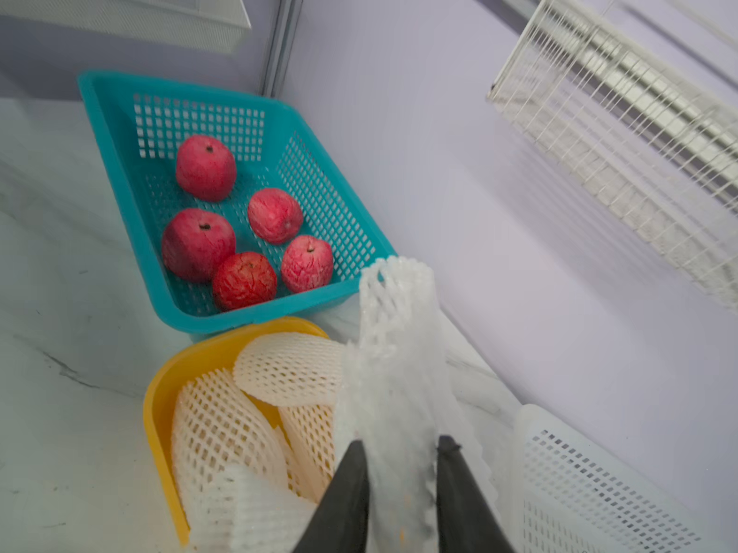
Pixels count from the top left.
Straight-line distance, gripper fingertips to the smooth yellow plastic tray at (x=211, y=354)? About 26 centimeters from the smooth yellow plastic tray at (x=211, y=354).
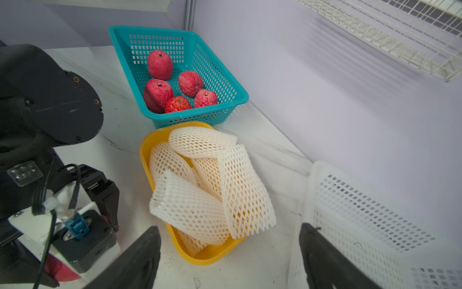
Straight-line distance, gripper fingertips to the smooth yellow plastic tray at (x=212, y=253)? About 19 centimeters from the smooth yellow plastic tray at (x=212, y=253).
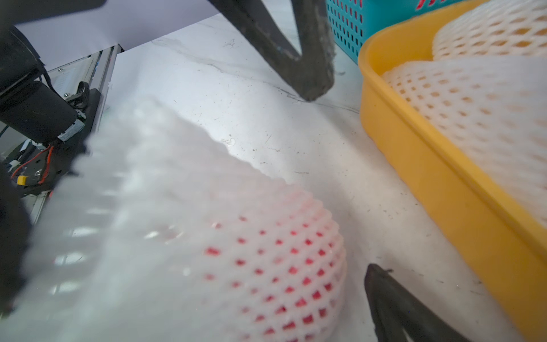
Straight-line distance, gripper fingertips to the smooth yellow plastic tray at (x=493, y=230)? About 11 centimeters from the smooth yellow plastic tray at (x=493, y=230).
